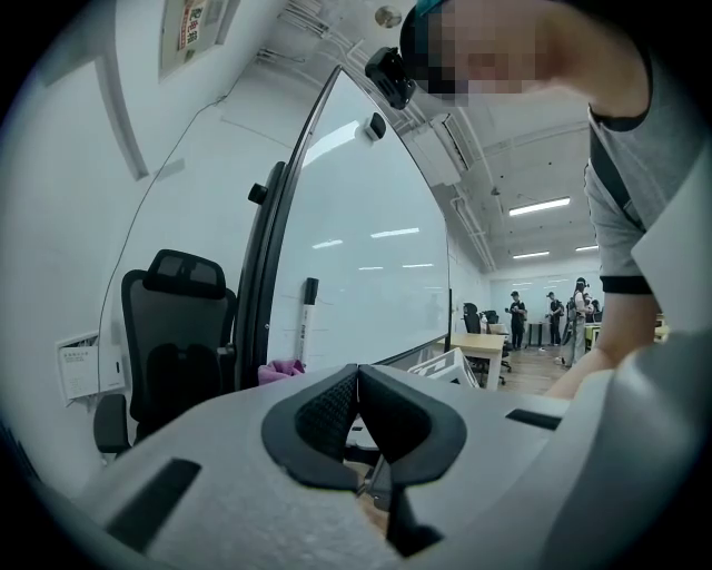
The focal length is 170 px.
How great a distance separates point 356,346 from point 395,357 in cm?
18.8

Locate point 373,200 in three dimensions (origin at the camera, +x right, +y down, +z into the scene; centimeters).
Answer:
(4.5, -19.8, 39.6)

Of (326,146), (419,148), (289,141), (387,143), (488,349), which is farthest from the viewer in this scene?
(419,148)

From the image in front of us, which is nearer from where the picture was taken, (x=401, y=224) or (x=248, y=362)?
(x=248, y=362)

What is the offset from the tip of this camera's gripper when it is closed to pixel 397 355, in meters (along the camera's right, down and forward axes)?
(0.114, 0.162, 0.344)

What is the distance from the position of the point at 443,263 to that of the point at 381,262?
30.31 inches

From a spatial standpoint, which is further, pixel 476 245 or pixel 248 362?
pixel 476 245

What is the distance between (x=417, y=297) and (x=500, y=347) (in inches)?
34.20

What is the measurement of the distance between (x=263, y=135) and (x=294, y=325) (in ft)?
4.739

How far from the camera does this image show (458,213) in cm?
266.9

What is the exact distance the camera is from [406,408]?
0.065 m

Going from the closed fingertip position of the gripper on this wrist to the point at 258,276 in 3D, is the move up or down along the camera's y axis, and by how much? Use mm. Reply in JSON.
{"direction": "up", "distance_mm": 58}

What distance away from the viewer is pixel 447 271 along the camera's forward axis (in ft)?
3.641

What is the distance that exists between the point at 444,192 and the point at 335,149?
135.56 inches

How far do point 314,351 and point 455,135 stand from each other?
2.552 meters

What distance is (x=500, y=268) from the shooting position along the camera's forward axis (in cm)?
467.2

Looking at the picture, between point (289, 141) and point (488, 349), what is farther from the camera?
point (289, 141)

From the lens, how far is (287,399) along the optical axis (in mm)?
65

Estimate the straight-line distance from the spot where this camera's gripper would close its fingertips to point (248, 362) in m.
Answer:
0.145

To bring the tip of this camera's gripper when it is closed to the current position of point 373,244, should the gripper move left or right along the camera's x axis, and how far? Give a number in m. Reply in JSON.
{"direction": "right", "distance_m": 0.034}

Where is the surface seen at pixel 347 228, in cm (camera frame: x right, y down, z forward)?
(-1.4, -10.0, 31.9)

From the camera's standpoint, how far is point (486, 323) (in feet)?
5.188

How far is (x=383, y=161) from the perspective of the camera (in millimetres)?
457

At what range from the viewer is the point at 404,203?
555mm

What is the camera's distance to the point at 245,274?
17.1cm

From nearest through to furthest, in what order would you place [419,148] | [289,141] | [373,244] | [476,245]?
1. [373,244]
2. [289,141]
3. [419,148]
4. [476,245]

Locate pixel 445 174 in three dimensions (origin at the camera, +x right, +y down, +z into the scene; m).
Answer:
(1.269, -1.495, 1.978)
